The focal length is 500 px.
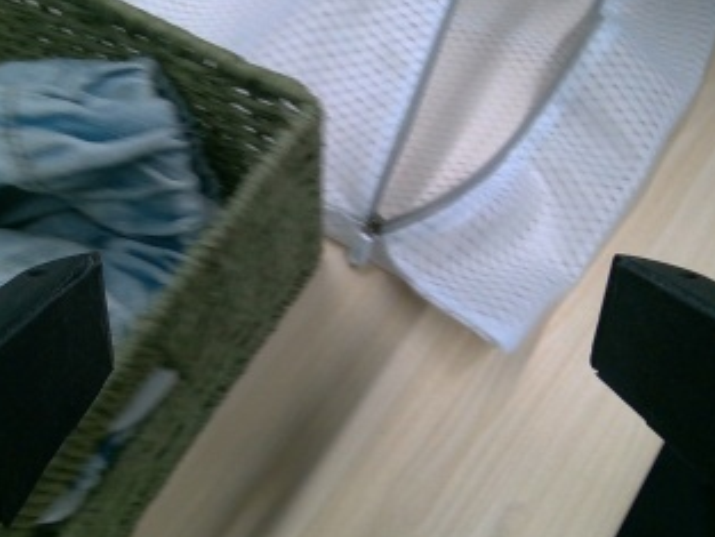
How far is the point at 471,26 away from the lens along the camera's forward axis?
319 millimetres

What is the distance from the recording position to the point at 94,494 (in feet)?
0.522

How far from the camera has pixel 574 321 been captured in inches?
10.33

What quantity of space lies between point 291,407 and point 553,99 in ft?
0.777

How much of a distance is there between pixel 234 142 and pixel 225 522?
172 mm

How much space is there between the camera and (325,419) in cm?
24.3

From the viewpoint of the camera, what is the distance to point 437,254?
0.890 ft

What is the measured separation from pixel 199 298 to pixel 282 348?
4.09 inches

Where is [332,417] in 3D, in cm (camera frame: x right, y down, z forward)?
(-1.3, 7.3, 24.4)

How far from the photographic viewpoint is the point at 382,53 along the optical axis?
0.280m

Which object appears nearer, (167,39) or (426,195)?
(167,39)

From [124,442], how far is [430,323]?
15.5cm

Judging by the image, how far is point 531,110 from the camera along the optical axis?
30.6 centimetres

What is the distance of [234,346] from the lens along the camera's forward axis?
211 mm

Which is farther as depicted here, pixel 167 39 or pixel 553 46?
pixel 553 46

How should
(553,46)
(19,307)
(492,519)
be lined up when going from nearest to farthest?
1. (19,307)
2. (492,519)
3. (553,46)

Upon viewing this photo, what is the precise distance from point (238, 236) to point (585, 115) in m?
0.241

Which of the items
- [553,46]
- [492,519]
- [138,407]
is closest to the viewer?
[138,407]

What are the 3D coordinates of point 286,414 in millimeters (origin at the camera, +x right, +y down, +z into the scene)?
(-35, 72, 243)

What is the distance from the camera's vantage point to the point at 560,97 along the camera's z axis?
1.014ft

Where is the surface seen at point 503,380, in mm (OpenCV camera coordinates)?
(72, 56, 252)

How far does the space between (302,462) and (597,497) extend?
13.7 cm

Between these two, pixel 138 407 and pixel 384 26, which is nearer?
pixel 138 407
